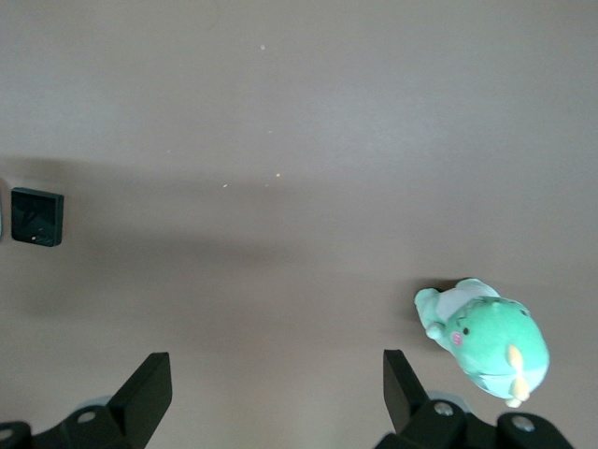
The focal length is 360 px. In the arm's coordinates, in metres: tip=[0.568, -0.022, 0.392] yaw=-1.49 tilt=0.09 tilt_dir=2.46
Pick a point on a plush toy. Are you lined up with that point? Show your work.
Plush toy: at (486, 338)
Where the gripper would land: (307, 218)
Error right in the picture: about 0.200 m
Error up in the picture: about -0.105 m
Picture right, in the arm's axes = (cos(yaw), sin(yaw)) = (cos(-1.49), sin(-1.49)) = (0.081, -0.997)
Picture up, in the arm's axes = (-sin(yaw), cos(yaw)) = (0.997, 0.081)
Move = error right * picture right + error up * picture up = 0.200 * (0.081, -0.997) + (-0.105) * (0.997, 0.081) = (-0.088, -0.208) m
Goal = tip + move = (0.568, -0.022) + (-0.088, -0.208) = (0.480, -0.230) m
Length of the move = sqrt((-0.088)^2 + (-0.208)^2) = 0.226 m
Lined up (within 0.02 m)? 0.226 >= 0.02, so no
